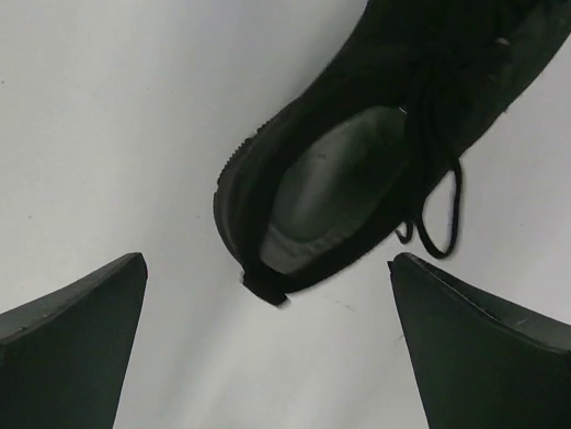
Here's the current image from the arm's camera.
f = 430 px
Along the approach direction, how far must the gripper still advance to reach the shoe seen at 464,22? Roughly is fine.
about 0.11 m
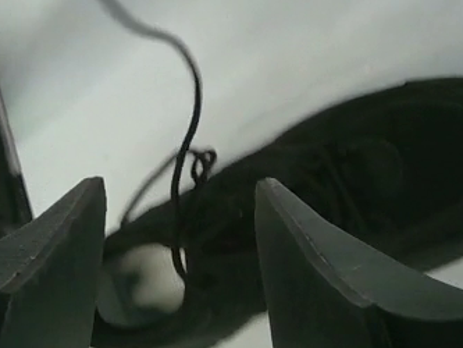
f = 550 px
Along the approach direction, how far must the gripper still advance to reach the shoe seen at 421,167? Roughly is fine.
about 0.06 m
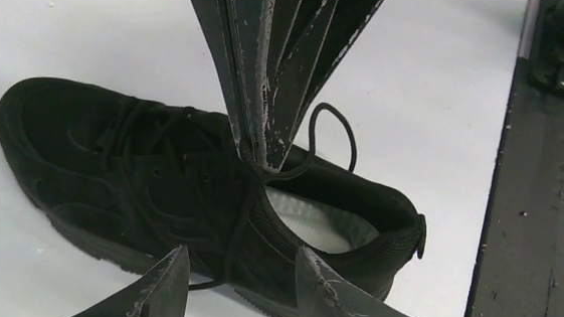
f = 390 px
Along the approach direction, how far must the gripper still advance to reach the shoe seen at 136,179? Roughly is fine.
about 0.07 m
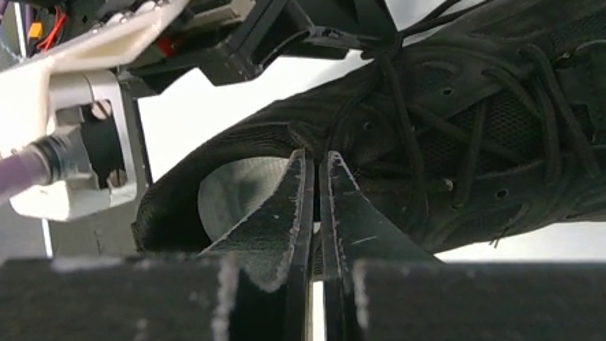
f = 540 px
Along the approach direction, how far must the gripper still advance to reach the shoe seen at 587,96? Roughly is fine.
about 0.03 m
